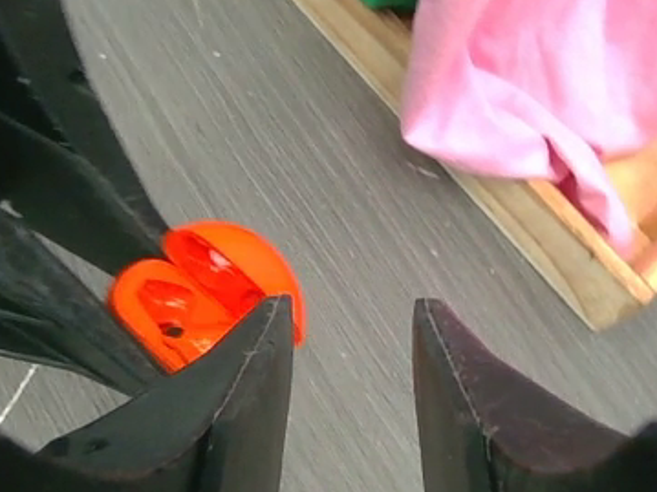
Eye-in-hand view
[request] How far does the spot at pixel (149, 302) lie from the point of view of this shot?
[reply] around 19.3 centimetres
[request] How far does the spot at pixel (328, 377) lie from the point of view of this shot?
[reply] around 41.0 centimetres
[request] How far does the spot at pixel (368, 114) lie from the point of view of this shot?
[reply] around 49.8 centimetres
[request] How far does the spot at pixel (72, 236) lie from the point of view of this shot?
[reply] around 22.1 centimetres
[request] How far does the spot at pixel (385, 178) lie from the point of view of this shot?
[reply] around 47.9 centimetres
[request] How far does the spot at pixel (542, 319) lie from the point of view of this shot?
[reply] around 46.8 centimetres
